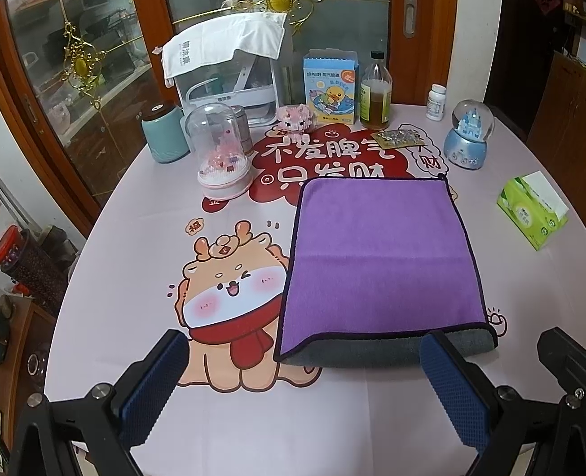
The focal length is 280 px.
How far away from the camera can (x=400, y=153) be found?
55.7 cm

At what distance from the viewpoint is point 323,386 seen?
0.947 ft

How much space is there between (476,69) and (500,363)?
83.1cm

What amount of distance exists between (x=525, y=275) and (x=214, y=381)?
505 mm

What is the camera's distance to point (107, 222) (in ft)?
1.694

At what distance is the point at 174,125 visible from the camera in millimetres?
562

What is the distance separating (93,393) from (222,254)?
0.370 m

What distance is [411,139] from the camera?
0.582 m

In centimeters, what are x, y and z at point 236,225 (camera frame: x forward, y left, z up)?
(46.3, 9.5, 2.2)

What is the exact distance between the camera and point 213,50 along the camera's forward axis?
0.486 m

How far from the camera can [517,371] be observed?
0.251 meters

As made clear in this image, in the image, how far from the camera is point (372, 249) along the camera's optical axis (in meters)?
0.400

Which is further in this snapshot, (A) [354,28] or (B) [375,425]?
(A) [354,28]

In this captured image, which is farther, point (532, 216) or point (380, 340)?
point (532, 216)

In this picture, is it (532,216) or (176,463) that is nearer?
(176,463)

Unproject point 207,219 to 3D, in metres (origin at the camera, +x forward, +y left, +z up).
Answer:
(0.478, 0.152, 0.033)

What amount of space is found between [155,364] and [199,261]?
1.173 ft
